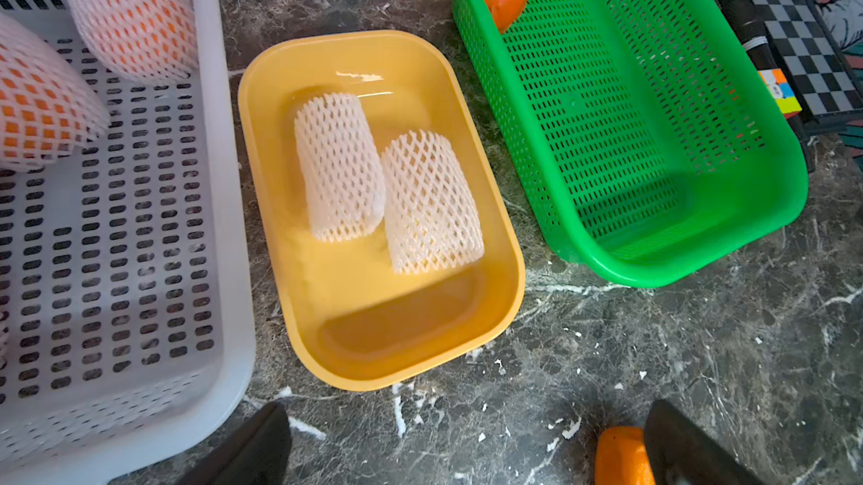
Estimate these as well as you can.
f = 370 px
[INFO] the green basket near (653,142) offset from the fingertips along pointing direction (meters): 0.352
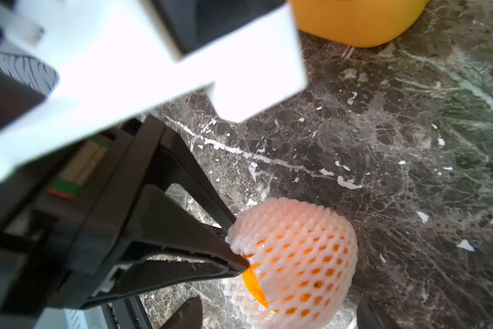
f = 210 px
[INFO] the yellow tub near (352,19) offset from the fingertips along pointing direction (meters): 0.147
